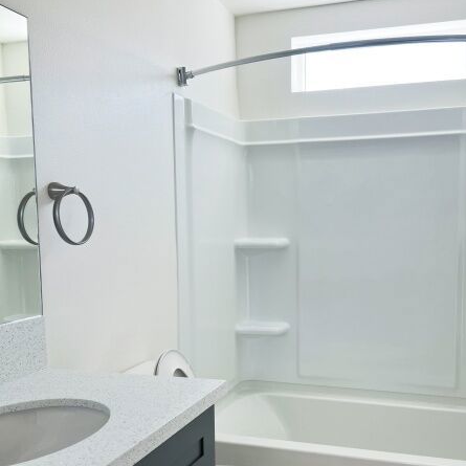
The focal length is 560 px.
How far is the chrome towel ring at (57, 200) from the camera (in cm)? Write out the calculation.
Opposite edges: (61, 183), (75, 246)
Physical size ≈ 19.4 cm
Apparent size = √((75 − 61)² + (246 − 183)²) = 65 px
Distance from the camera = focal length × physical size / apparent size = 560 × 19.4 / 65 = 167.1 cm
